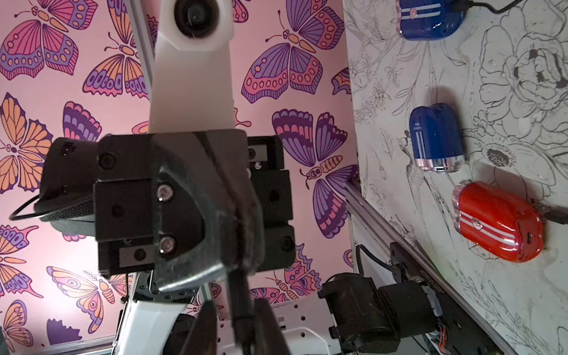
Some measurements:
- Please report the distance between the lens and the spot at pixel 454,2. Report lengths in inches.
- 11.6 inches
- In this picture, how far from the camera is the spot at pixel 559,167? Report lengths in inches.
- 10.6 inches
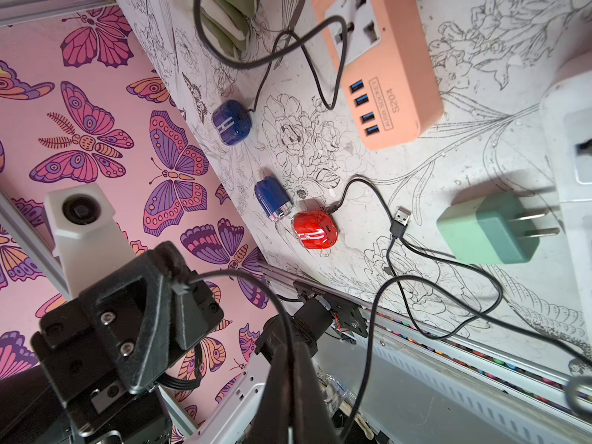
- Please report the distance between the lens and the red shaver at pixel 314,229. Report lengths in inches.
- 13.3 inches
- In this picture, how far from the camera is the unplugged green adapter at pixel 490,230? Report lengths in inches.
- 6.6 inches
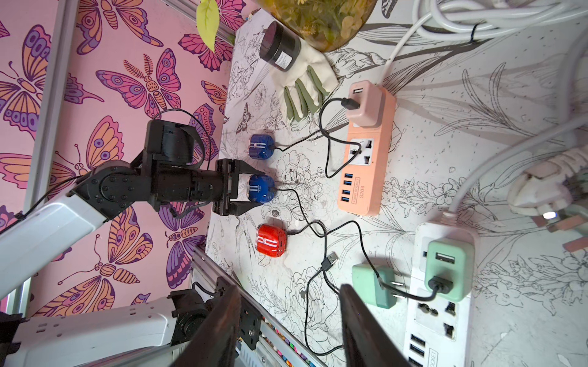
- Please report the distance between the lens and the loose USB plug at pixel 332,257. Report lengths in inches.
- 12.8 inches
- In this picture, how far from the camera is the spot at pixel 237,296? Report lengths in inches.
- 3.7 inches
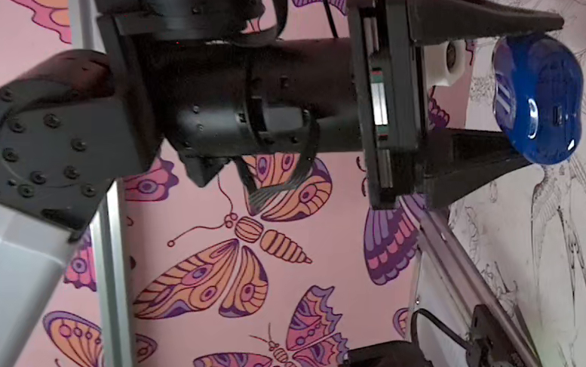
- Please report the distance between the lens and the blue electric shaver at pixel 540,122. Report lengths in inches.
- 8.0 inches
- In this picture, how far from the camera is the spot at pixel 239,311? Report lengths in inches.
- 29.3 inches
